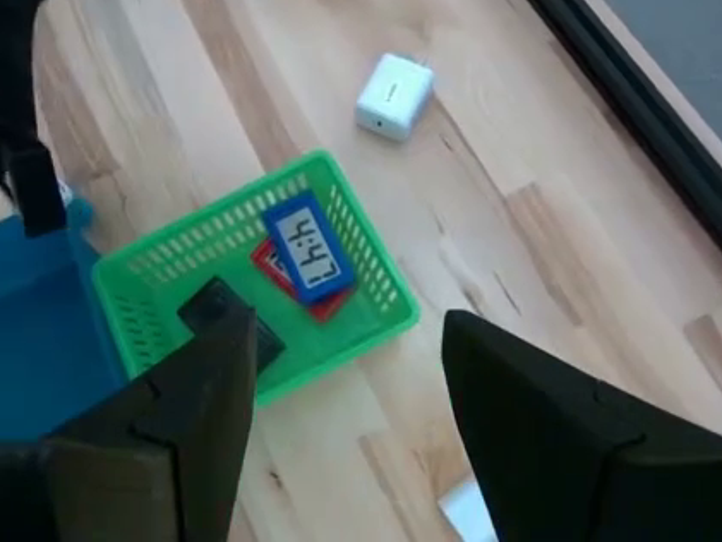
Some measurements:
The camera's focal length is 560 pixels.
Which way across the photo must the white block at (x=395, y=95) be dragged so that it reaches the small green tray at (x=148, y=277)? Pick right or left.
a) left b) right
a)
Robot gripper fingers open to 80 mm: is the blue clock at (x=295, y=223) too wide to fit between them?
a) Yes b) No
b)
The blue clock is the destination. Which way should the small green tray at (x=148, y=277) be pushed: left or right?
a) left b) right
b)
Looking at the picture, is the small green tray at (x=148, y=277) down or up from the white block at (x=395, y=95)? Just say which.
a) up b) down
b)
